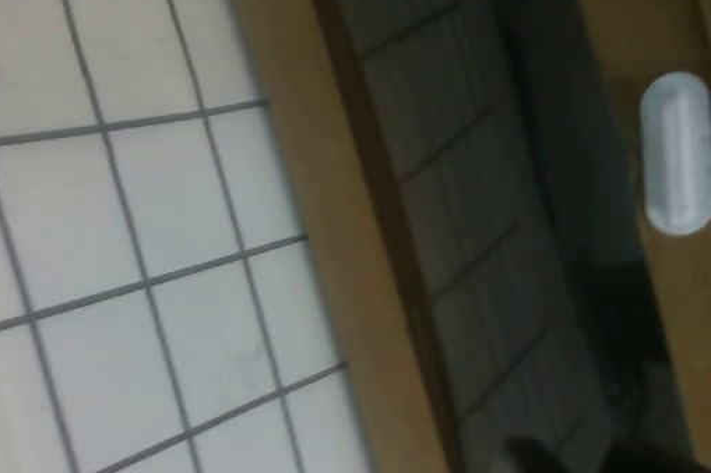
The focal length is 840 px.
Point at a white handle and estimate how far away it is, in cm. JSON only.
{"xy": [673, 149], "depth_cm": 21.0}
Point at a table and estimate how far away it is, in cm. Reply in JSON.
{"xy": [27, 341], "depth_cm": 23.0}
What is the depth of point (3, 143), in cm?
23.3
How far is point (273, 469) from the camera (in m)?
0.279
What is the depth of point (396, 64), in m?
0.268
